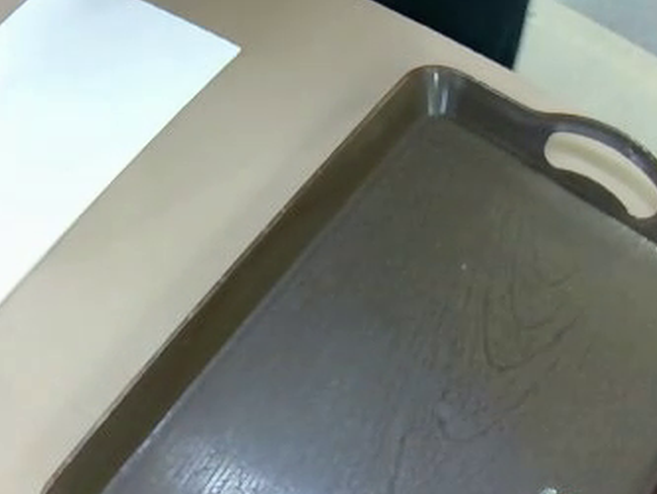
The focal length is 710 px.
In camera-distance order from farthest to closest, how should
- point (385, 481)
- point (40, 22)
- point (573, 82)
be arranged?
point (573, 82)
point (40, 22)
point (385, 481)

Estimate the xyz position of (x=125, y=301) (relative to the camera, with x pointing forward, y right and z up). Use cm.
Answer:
(42.2, -12.4, -3.2)

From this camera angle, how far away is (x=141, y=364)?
40.1 cm

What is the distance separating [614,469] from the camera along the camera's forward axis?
360mm

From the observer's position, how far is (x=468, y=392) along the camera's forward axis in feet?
1.262

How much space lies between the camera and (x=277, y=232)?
0.419m

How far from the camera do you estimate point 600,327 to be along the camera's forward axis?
39.9 centimetres

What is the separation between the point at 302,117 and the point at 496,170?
13.4 centimetres

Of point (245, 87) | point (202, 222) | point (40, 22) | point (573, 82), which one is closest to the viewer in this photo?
point (202, 222)

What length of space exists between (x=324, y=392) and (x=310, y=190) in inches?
4.76

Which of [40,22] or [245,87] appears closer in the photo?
[245,87]

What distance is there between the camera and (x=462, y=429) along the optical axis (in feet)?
1.230

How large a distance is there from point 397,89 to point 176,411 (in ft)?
0.796

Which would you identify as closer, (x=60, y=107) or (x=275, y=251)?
(x=275, y=251)

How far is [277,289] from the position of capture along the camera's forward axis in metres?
0.420

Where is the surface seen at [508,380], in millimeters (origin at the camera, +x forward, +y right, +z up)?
(387, 101, -74)

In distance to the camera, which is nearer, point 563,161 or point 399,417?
point 399,417

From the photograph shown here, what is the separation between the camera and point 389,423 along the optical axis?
14.92 inches

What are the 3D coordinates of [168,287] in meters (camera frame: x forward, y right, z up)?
(0.424, -0.097, -0.024)

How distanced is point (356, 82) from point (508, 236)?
0.154 metres

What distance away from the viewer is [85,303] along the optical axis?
16.68 inches

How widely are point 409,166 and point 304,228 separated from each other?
0.268 feet
